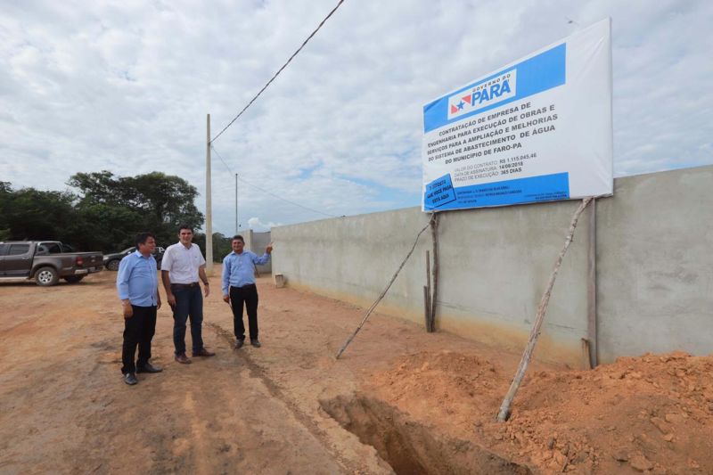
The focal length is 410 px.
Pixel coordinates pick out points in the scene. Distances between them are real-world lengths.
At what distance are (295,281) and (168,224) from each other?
26.3 meters

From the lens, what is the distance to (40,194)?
23016 millimetres

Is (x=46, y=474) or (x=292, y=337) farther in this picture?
(x=292, y=337)

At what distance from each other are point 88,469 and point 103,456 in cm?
16

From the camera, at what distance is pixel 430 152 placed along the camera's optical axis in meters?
6.54

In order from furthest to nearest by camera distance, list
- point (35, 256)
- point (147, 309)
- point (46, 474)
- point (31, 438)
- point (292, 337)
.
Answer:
point (35, 256), point (292, 337), point (147, 309), point (31, 438), point (46, 474)

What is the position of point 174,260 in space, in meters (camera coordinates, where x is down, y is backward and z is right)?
(0.29, -5.12, -2.30)

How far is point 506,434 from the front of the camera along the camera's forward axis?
3.16 m

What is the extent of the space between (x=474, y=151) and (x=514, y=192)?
0.91 m

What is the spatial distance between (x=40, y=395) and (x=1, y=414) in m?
0.46

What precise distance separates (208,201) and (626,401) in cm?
1869

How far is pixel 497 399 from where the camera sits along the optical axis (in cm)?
379

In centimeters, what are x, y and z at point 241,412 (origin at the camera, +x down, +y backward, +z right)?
(160, -371, -105)

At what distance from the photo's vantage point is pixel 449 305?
638 cm

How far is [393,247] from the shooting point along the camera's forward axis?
798 cm

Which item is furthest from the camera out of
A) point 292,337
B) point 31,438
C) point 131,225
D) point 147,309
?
point 131,225

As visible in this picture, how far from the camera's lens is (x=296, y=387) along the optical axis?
440cm

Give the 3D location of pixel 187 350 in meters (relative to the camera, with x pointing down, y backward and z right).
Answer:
(1.61, -5.80, -2.41)

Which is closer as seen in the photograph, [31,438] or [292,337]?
[31,438]

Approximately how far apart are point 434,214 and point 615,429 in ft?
13.7

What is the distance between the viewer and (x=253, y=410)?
12.3ft

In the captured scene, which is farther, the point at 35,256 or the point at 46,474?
the point at 35,256

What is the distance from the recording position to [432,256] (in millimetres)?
6703
